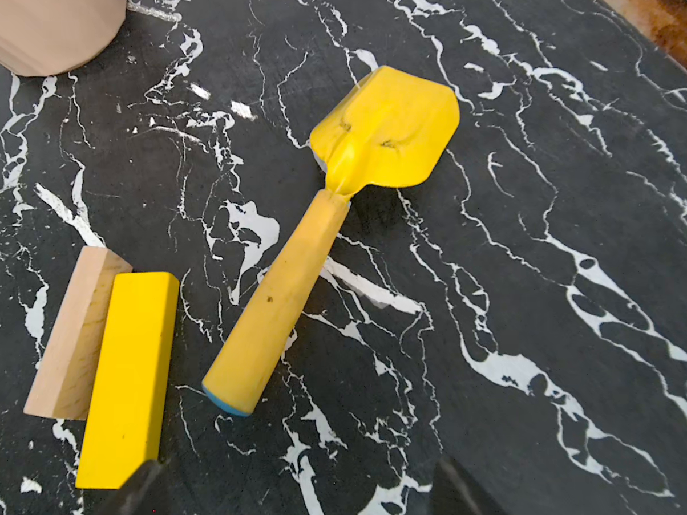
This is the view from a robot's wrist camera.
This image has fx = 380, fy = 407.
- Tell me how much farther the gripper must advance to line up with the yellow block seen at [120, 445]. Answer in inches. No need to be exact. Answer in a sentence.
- Depth-wise, along the approach, the yellow block seen at [120, 445] lies in front of the fingers by 2 inches.
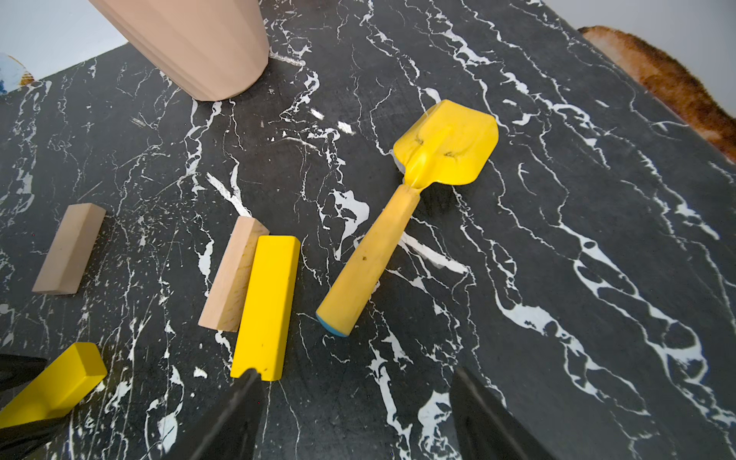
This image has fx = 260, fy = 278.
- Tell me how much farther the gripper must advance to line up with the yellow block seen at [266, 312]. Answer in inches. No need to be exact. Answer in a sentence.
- Depth-wise, along the approach, the yellow block seen at [266, 312] lies in front of the fingers by 3 inches.
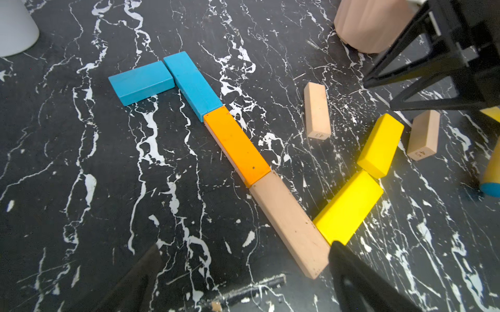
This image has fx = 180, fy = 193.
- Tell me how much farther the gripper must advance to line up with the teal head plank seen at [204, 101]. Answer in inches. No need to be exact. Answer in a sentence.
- Depth-wise, along the approach, the teal head plank seen at [204, 101] lies in front of the fingers by 5 inches.
